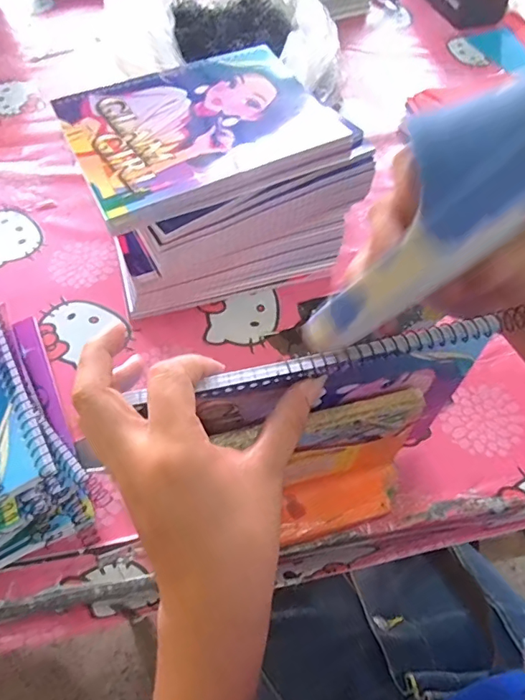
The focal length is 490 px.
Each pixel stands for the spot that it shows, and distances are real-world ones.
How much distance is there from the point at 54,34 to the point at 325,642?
0.850 meters

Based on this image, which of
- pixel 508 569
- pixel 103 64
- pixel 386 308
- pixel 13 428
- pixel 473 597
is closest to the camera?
pixel 386 308

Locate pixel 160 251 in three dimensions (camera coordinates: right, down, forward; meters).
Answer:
(-0.077, -0.074, 0.368)

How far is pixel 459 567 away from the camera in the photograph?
48.0 cm

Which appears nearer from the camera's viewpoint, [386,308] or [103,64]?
[386,308]

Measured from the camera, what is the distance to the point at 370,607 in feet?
1.500

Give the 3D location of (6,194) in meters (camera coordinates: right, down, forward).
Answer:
(-0.281, -0.172, 0.538)

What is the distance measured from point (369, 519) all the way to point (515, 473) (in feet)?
0.403

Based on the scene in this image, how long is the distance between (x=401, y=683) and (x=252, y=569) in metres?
0.303

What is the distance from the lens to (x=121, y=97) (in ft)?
1.324

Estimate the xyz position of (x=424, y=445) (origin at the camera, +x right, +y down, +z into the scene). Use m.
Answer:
(0.127, 0.075, 0.383)

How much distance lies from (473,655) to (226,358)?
334mm

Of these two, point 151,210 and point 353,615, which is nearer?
point 151,210

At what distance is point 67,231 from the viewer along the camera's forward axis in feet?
1.667

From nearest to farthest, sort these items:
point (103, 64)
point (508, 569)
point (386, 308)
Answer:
point (386, 308) → point (103, 64) → point (508, 569)

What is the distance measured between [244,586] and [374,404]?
12.7 cm

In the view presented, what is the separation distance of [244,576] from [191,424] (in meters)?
0.067

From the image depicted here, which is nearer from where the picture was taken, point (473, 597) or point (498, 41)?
point (473, 597)

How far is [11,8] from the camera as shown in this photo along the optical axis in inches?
31.84

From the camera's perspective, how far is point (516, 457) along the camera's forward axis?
15.00 inches

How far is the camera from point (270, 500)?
8.64 inches

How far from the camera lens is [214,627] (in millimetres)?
203

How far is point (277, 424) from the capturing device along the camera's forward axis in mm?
241
